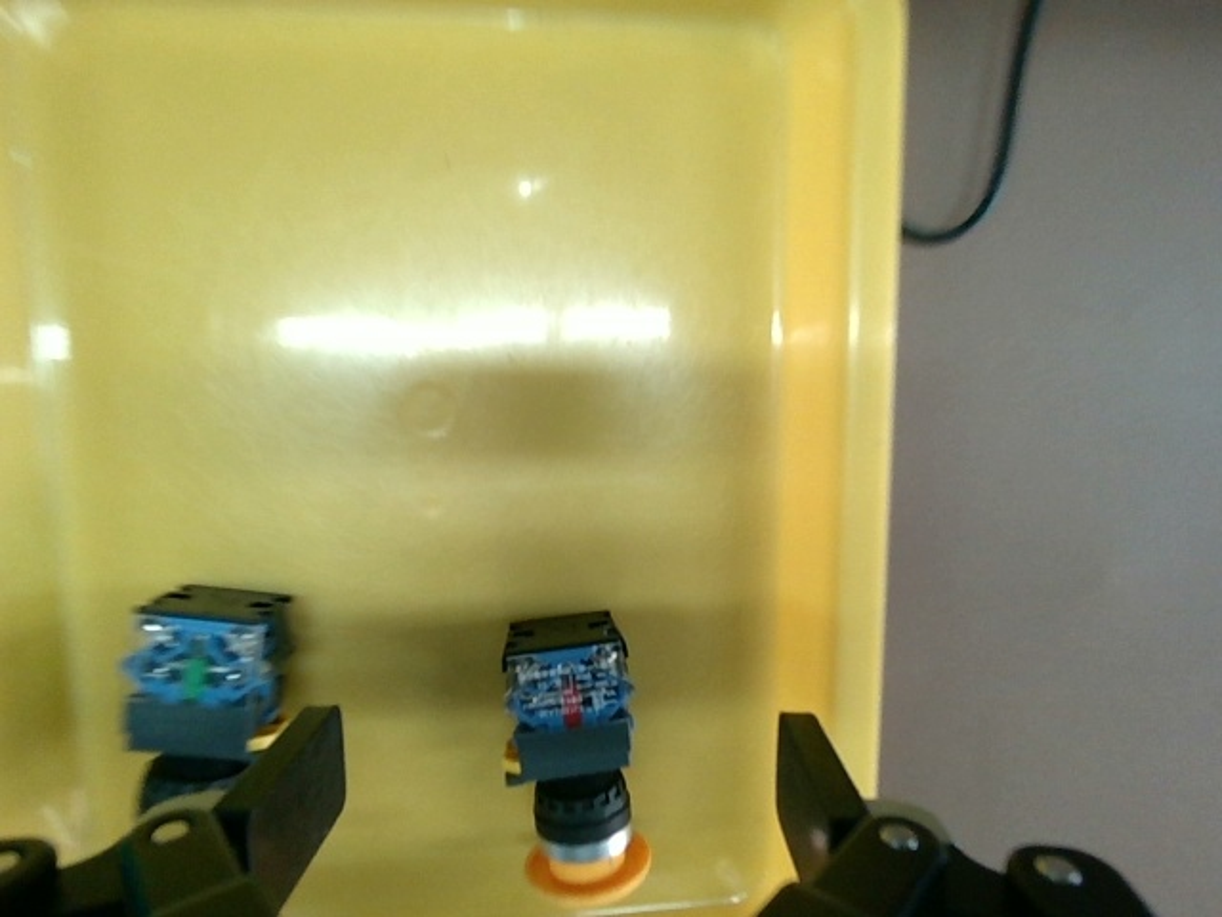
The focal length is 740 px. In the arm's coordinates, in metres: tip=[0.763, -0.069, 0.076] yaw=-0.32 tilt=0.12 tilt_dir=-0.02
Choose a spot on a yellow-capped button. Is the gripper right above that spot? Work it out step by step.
Yellow-capped button: pixel (568, 717)
Going straight down, the gripper lands at: (557, 660)
Gap right in the picture ≈ 0.002 m
Gap up in the picture ≈ -0.015 m
Picture right, in the arm's axes = (cos(yaw), sin(yaw)) = (cos(-0.32), sin(-0.32)) = (0.949, -0.315)
Picture up, in the arm's axes = (-sin(yaw), cos(yaw)) = (0.315, 0.949)
Move = gap right * picture right + gap up * picture up = 0.002 * (0.949, -0.315) + (-0.015) * (0.315, 0.949) = (-0.003, -0.015) m
Target = tip + move = (0.763, -0.069) + (-0.003, -0.015) = (0.760, -0.084) m
Distance to move = sqrt((-0.003)^2 + (-0.015)^2) = 0.015 m
Lined up (within 0.02 m)? 0.015 < 0.02, so yes
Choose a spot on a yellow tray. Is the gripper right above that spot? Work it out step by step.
Yellow tray: pixel (571, 232)
Going straight down, the gripper lands at: (557, 660)
Gap right in the picture ≈ 0.007 m
Gap up in the picture ≈ 0.124 m
Picture right, in the arm's axes = (cos(yaw), sin(yaw)) = (cos(-0.32), sin(-0.32)) = (0.949, -0.315)
Picture up, in the arm's axes = (-sin(yaw), cos(yaw)) = (0.315, 0.949)
Move = gap right * picture right + gap up * picture up = 0.007 * (0.949, -0.315) + 0.124 * (0.315, 0.949) = (0.046, 0.115) m
Target = tip + move = (0.763, -0.069) + (0.046, 0.115) = (0.809, 0.046) m
Distance to move = sqrt(0.046^2 + 0.115^2) = 0.124 m
Lined up (within 0.02 m)? 0.124 >= 0.02, so no
